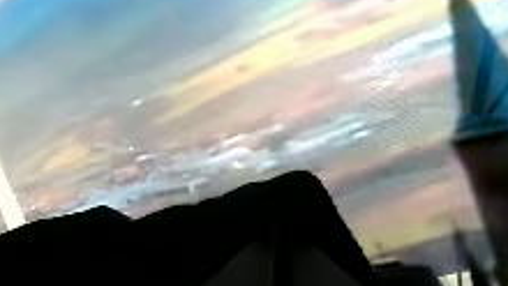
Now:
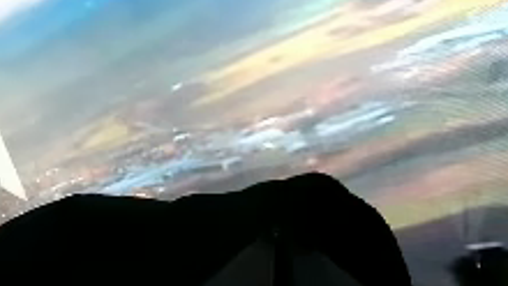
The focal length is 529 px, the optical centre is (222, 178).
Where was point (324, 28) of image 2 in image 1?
[291, 34]
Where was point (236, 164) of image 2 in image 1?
[203, 186]
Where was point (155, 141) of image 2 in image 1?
[117, 163]
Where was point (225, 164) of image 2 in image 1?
[191, 186]
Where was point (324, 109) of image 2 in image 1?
[294, 124]
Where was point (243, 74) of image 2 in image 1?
[207, 88]
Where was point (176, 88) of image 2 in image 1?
[137, 104]
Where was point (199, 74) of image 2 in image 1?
[160, 89]
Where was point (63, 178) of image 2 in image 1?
[23, 204]
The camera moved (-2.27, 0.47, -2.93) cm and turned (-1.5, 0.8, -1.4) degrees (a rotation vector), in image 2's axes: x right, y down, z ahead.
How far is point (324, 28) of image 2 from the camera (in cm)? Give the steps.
In image 1: (291, 34)
Lens distortion: small
Corrected for the turn = (291, 34) rotated by (1.5, -0.8, 1.4) degrees = (288, 21)
Shift in x = 288 - 324 = -36 px
Pixels from centre = 288 - 222 = 66 px
Depth = (focal length × move right - pixels from centre × move ahead) / shift = (529 × (-2.27) - 66 × (-2.93)) / (-36) = (-1200.83 - (-193.38)) / (-36) = -1007.45 / (-36) = 28.0 cm
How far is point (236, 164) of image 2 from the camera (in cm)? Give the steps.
In image 1: (203, 186)
Lens distortion: small
Corrected for the turn = (203, 186) rotated by (1.5, -0.8, 1.4) degrees = (196, 172)
Shift in x = 196 - 236 = -40 px
Pixels from centre = 196 - 222 = -26 px
Depth = (focal length × move right - pixels from centre × move ahead) / shift = (529 × (-2.27) - (-26) × (-2.93)) / (-40) = (-1200.83 - 76.18) / (-40) = -1277.01 / (-40) = 31.9 cm
